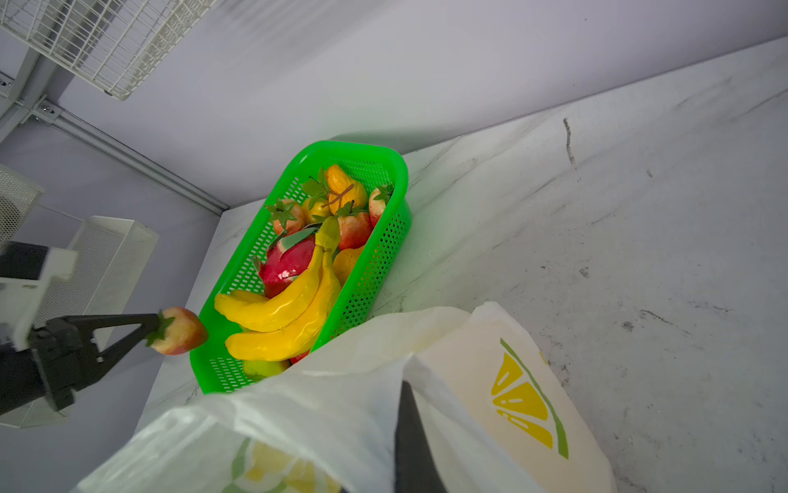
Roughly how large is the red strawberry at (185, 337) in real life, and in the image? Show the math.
Actual size: about 5.7 cm
Opposite edges: (160, 324), (200, 345)
Size in the image = sqrt((200 - 160)^2 + (345 - 324)^2) = 45 px
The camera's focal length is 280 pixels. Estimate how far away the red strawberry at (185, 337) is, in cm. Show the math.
Distance from the camera = focal length * actual size / size in the image = 280 * 5.7 / 45 = 35.5 cm
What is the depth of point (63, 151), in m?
0.564
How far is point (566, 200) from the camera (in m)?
0.319
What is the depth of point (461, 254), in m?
0.359
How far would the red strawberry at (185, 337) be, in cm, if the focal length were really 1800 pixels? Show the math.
Distance from the camera = focal length * actual size / size in the image = 1800 * 5.7 / 45 = 228.0 cm
